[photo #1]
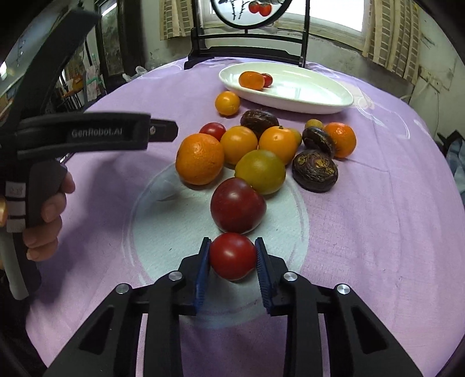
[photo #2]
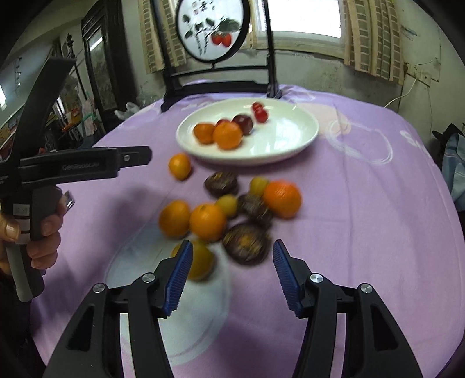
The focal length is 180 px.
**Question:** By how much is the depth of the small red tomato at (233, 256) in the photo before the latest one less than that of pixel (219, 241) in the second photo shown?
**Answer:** 8.5 centimetres

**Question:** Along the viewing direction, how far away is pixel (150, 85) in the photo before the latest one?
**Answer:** 34.5 centimetres

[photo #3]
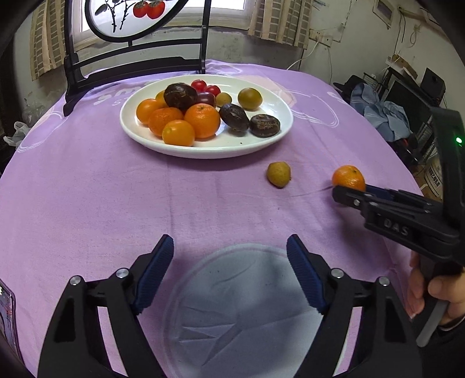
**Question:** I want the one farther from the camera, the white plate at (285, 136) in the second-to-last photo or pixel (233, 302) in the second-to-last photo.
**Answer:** The white plate at (285, 136) in the second-to-last photo

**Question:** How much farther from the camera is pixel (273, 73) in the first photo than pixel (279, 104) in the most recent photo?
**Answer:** 7.2 centimetres

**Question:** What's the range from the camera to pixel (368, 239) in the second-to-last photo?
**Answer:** 15.5 centimetres

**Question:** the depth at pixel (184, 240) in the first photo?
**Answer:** 13.1 centimetres

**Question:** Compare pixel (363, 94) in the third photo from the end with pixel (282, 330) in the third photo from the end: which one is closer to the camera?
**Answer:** Pixel (282, 330) in the third photo from the end

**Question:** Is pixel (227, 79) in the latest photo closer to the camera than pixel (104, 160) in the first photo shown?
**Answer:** No

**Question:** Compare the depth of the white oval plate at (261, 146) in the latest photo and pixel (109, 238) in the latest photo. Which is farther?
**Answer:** The white oval plate at (261, 146) in the latest photo

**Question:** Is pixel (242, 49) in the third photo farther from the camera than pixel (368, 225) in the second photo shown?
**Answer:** Yes

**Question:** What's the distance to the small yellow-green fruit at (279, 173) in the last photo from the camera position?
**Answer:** 18.0 centimetres

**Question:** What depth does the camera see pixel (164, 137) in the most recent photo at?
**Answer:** 16.7 centimetres

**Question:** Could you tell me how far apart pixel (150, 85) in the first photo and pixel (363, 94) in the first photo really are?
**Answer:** 52.7 centimetres

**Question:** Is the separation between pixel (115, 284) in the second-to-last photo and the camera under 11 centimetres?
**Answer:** No

